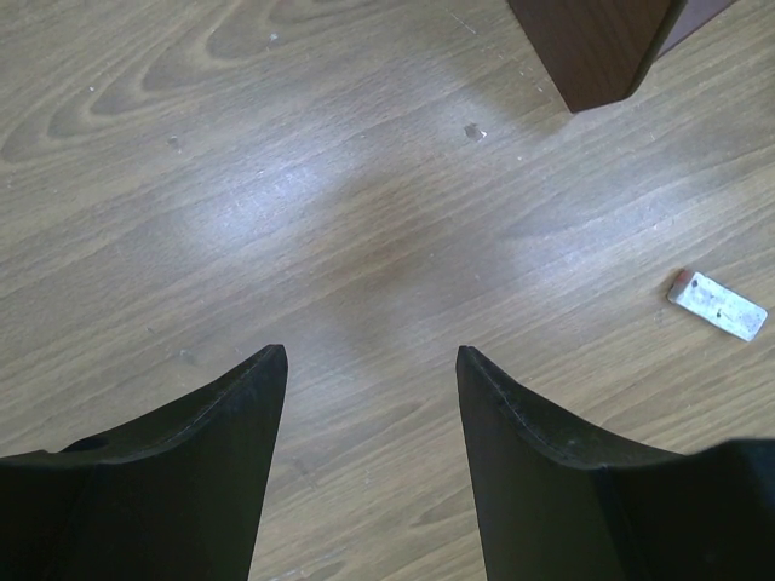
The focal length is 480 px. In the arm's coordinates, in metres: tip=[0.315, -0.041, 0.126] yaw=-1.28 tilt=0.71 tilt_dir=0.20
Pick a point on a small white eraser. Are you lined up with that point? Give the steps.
Small white eraser: pixel (700, 295)
Spot straight below the gripper: (363, 297)
Error right in the picture: about 0.187 m
Error up in the picture: about -0.001 m
Picture right, in the arm's axes = (cos(yaw), sin(yaw)) = (cos(-1.28), sin(-1.28)) = (0.287, -0.958)
Picture up, in the arm's axes = (-sin(yaw), cos(yaw)) = (0.958, 0.287)
Move = error right * picture right + error up * picture up = 0.187 * (0.287, -0.958) + (-0.001) * (0.958, 0.287) = (0.053, -0.179) m
Goal = tip + move = (0.315, -0.041) + (0.053, -0.179) = (0.368, -0.220) m
Distance to move = sqrt(0.053^2 + (-0.179)^2) = 0.187 m
Lined up (within 0.02 m)? 0.187 >= 0.02, so no
